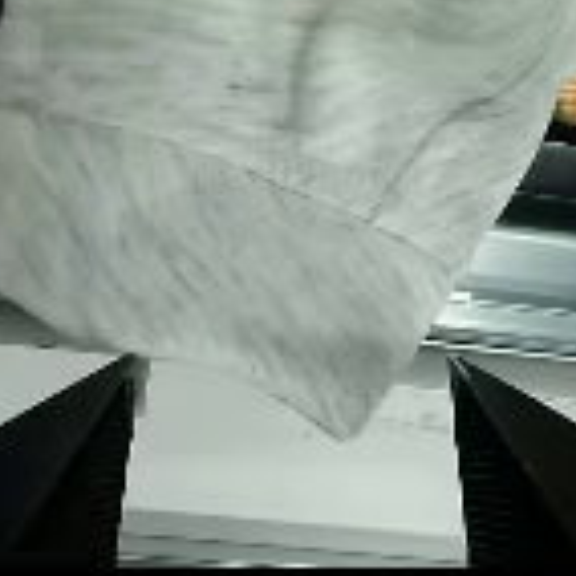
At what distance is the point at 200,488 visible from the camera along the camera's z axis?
0.265 metres

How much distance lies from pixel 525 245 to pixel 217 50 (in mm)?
84

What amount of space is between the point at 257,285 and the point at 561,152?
0.073 meters

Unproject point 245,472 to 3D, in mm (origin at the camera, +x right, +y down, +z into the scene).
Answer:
(-12, 52, 261)

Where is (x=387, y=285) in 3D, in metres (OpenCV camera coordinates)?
(0.023, 0.000, 0.211)

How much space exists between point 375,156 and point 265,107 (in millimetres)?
25

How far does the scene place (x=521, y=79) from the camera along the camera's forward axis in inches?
7.19

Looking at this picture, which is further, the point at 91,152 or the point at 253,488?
the point at 253,488

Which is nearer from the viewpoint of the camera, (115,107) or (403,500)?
(115,107)

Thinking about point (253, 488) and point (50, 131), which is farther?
point (253, 488)

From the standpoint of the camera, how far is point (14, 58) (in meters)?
0.182

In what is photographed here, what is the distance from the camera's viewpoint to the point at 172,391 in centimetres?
24.1

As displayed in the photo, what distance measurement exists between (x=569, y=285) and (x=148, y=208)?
0.329 ft

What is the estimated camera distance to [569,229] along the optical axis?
211 millimetres

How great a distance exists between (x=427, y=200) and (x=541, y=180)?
0.088ft

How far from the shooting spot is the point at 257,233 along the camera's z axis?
8.01 inches

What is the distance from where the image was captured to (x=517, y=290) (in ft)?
0.726

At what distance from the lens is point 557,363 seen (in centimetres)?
23.4

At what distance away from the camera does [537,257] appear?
216mm

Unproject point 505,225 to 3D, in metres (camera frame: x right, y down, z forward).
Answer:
(0.049, -0.014, 0.210)

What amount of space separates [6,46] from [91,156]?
0.089ft
